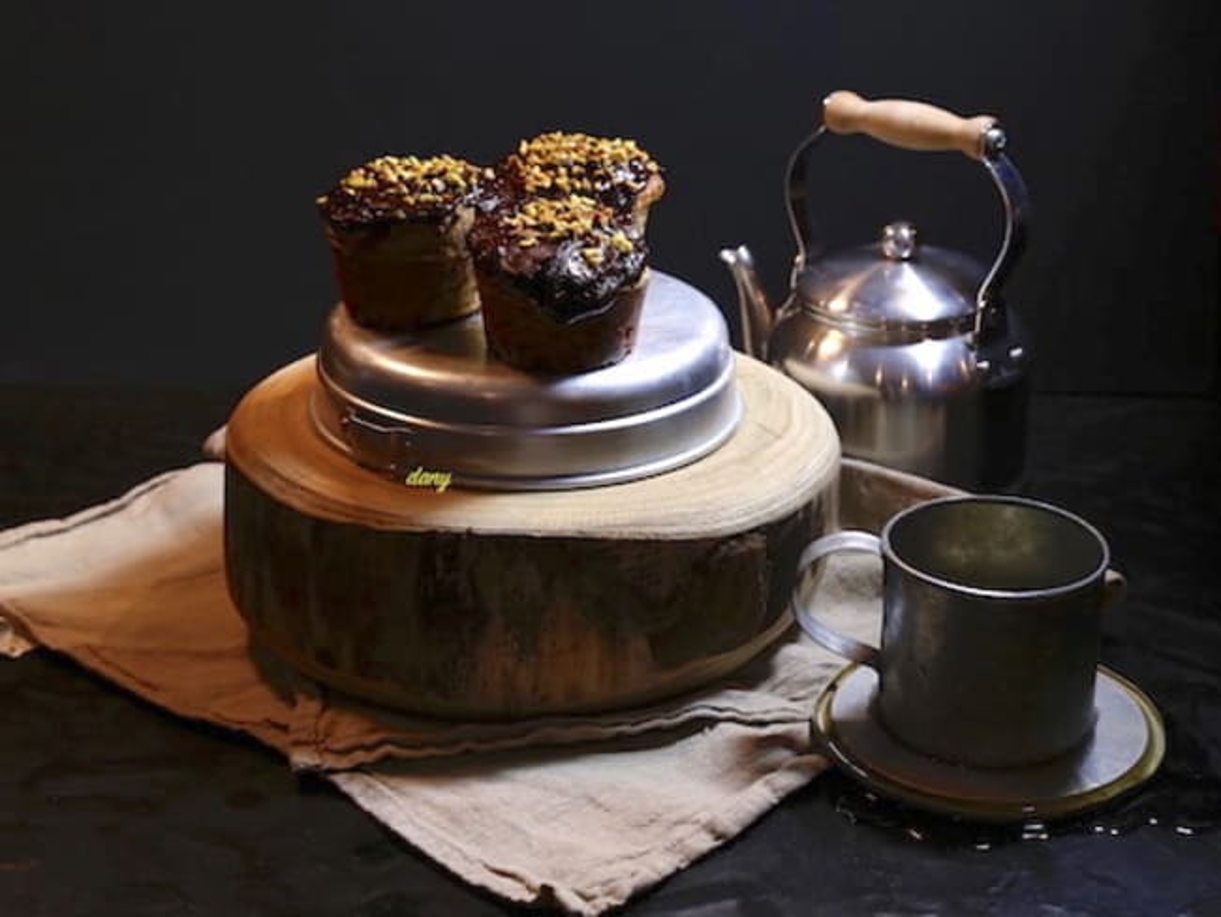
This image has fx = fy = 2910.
Could you work out the distance between the metal mug @ <981, 628> and the kettle lid @ <893, 284>? Answer: 0.282 m
For this image, determine the depth of the kettle lid. Answer: 1.323 m
Could you estimate how far the metal kettle is from the camera? Answer: 1.312 m
